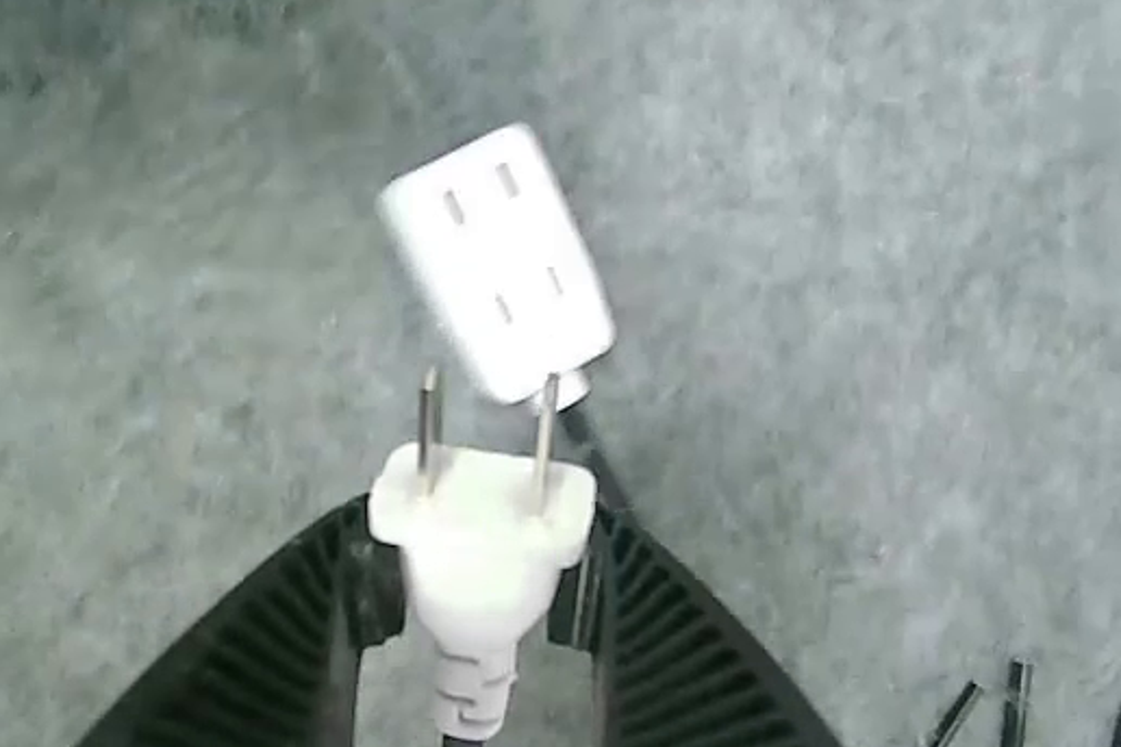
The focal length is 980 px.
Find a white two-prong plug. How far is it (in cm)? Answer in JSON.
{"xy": [489, 524], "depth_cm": 11.7}
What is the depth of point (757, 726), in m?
0.091
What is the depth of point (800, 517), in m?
0.237
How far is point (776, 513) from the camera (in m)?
0.235
